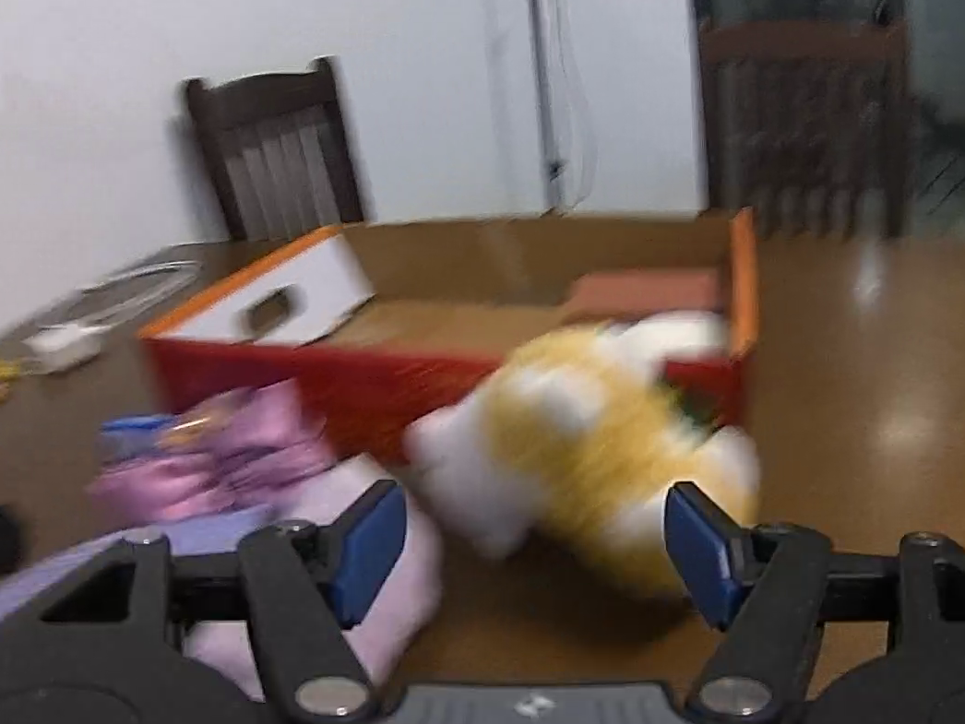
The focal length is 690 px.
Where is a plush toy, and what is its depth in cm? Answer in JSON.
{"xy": [582, 451], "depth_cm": 21.0}
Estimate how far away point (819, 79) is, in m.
1.16
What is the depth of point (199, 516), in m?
0.25
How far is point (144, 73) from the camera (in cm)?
82.4
